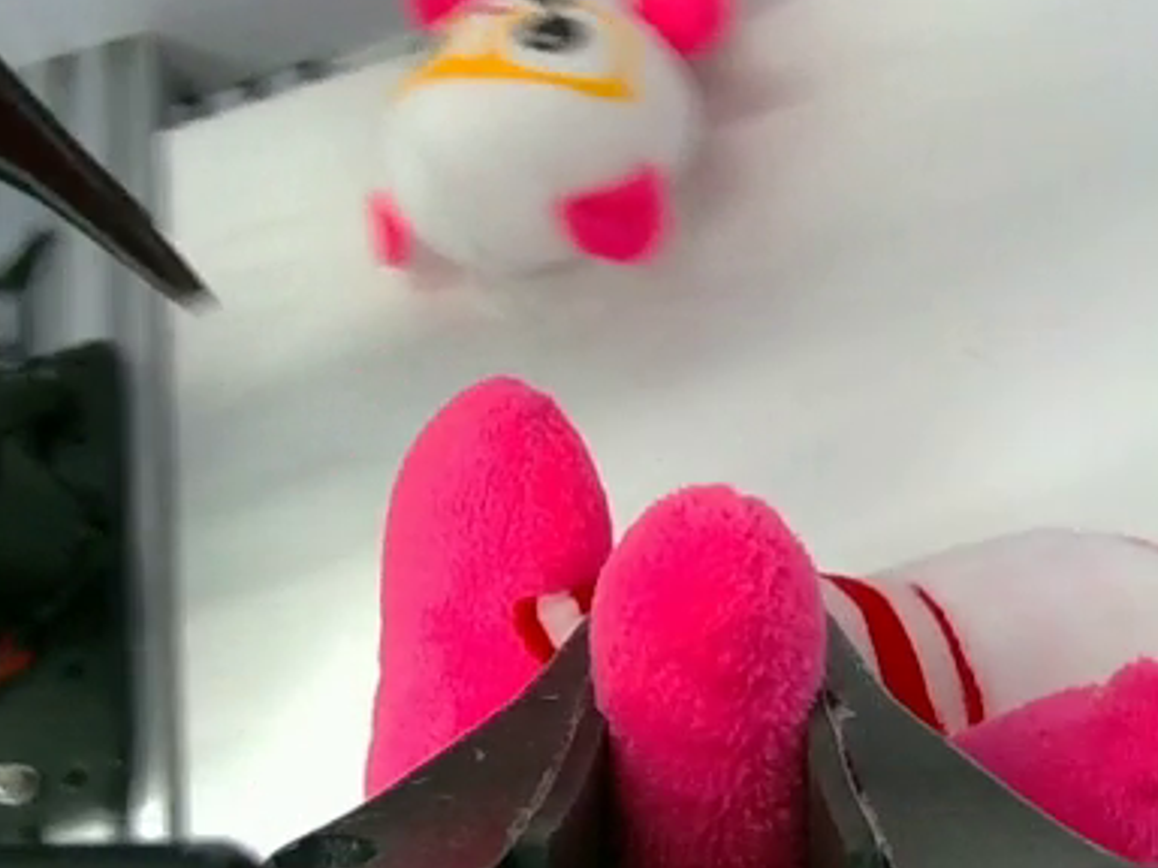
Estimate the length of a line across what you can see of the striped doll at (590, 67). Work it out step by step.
Actual size ~ 10.1 cm
Edge pixels: (430, 35), (699, 90)
Size in the image = sqrt((699 - 430)**2 + (90 - 35)**2) = 275 px
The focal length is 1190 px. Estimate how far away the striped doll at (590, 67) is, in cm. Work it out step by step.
Distance = focal length * actual size / size in the image = 1190 * 10.1 / 275 = 43.7 cm
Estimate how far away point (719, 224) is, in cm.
47.0
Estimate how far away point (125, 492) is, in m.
0.442
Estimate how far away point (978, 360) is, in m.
0.419
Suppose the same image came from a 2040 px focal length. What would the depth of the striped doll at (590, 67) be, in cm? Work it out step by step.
Distance = focal length * actual size / size in the image = 2040 * 10.1 / 275 = 74.9 cm
